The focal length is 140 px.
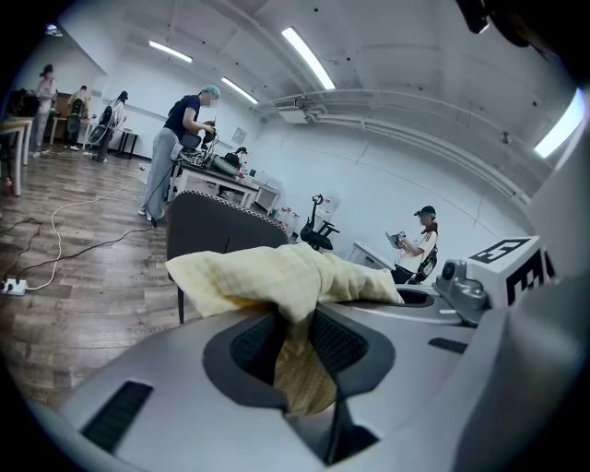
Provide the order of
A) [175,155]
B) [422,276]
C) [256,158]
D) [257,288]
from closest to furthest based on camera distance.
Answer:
[257,288]
[175,155]
[422,276]
[256,158]

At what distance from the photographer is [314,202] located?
6.941 feet

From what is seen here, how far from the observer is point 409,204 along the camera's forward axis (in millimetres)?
1974

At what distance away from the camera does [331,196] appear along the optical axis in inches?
103.92

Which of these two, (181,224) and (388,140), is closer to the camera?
(181,224)

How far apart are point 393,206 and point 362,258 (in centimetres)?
127.0

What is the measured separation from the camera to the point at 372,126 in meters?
1.945

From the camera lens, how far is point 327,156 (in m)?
2.935

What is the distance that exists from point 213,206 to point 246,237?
0.354 ft

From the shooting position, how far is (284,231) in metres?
0.351

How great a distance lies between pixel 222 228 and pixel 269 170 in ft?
13.898

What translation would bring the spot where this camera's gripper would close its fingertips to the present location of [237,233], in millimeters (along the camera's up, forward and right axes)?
(57, 220, -151)

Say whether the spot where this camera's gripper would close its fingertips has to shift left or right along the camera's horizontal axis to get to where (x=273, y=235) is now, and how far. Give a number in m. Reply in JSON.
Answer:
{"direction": "left", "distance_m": 0.063}

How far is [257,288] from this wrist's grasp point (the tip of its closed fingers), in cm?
5.2

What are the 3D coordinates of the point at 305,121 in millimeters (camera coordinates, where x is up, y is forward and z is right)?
(3012, 3063, 278)

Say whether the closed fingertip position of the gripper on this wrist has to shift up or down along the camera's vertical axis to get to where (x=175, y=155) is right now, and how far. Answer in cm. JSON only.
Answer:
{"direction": "up", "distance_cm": 80.3}

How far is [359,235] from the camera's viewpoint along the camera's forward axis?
2.441 m

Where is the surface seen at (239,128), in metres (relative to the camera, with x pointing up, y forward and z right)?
(3.831, 4.075, -1.999)

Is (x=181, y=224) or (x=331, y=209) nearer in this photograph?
(x=181, y=224)

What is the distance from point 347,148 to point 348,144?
12.8cm

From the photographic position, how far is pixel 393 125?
5.429 ft

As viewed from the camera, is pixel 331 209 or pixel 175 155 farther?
pixel 331 209

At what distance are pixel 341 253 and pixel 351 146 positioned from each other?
2.324 m

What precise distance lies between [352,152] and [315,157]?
2.957 feet

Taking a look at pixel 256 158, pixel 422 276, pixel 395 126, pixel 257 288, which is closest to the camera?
pixel 257 288

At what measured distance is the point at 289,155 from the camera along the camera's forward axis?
3625 mm

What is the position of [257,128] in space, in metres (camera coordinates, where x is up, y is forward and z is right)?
(4.133, 4.517, -1.444)
